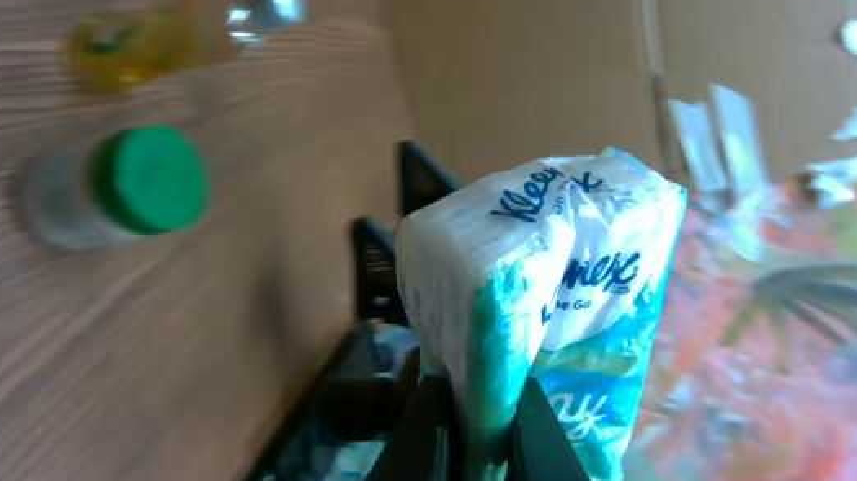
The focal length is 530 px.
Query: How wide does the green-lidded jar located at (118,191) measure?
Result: Best guess: 6.0cm.
